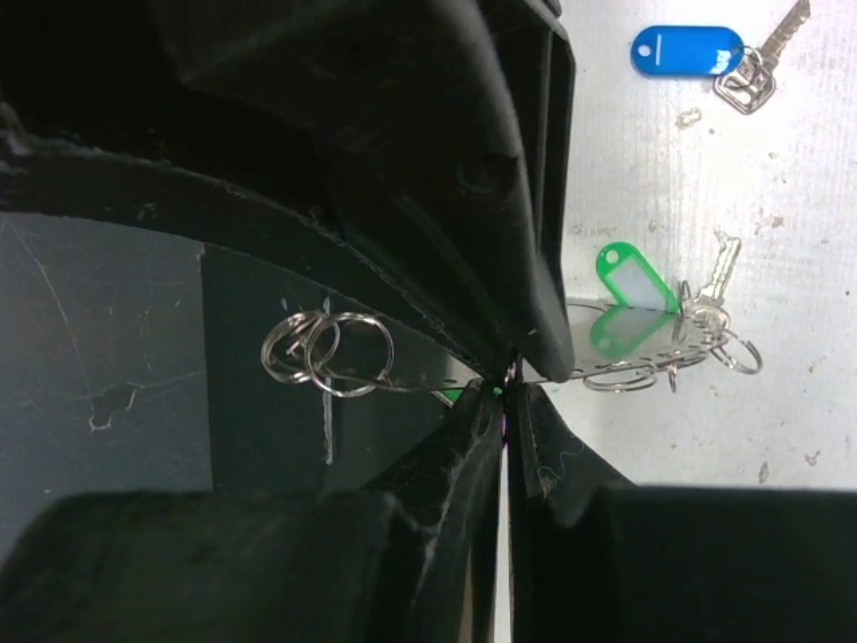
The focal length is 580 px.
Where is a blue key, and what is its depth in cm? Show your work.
Location: (671, 50)
Edge pixels: (631, 49), (742, 52)
Span in pixels = √((742 - 631)² + (52 - 49)²) = 111 px
Physical span ≈ 4.9 cm
Distance from the camera = focal length · physical span / span in pixels = 580 · 4.9 / 111 = 25.6 cm
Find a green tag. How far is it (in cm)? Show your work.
Location: (631, 280)
Edge pixels: (604, 247), (656, 310)
Span in pixels = √((656 - 604)² + (310 - 247)²) = 82 px
Physical span ≈ 4.0 cm
Distance from the camera = focal length · physical span / span in pixels = 580 · 4.0 / 82 = 28.3 cm
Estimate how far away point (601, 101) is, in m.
0.27
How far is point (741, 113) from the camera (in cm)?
26.4
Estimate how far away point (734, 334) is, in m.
0.28
